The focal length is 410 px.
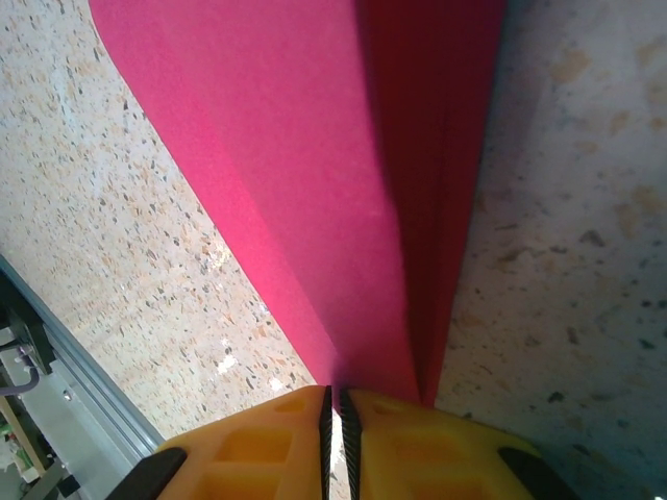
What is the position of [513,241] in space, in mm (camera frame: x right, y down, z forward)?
(24, -2, 55)

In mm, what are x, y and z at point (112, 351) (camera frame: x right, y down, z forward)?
(-118, 52, 214)

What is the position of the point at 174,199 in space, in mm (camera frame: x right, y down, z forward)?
(-43, -15, 109)

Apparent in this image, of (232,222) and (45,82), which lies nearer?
(232,222)

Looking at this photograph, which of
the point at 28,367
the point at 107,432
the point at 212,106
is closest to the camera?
the point at 212,106

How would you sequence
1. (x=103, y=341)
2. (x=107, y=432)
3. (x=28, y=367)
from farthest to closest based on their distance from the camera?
(x=28, y=367) → (x=107, y=432) → (x=103, y=341)

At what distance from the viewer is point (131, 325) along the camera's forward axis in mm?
175

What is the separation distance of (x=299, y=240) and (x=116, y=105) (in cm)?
7.3

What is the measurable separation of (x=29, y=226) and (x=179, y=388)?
13.9 centimetres

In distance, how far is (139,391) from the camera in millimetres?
210

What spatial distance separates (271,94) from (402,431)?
0.194 feet

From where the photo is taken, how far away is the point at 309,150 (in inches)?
2.51

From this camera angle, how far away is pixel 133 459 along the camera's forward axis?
28.2 centimetres

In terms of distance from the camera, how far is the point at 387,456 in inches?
2.35

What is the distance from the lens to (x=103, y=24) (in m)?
0.09

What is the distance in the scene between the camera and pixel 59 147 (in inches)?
5.85

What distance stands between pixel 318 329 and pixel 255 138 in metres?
0.04

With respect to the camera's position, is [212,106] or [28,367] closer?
[212,106]

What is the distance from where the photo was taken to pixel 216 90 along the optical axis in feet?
0.24

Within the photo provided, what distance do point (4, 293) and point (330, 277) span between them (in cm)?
37.2

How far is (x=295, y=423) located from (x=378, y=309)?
0.02m

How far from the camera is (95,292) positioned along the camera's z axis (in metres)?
0.19

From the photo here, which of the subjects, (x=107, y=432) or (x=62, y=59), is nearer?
(x=62, y=59)
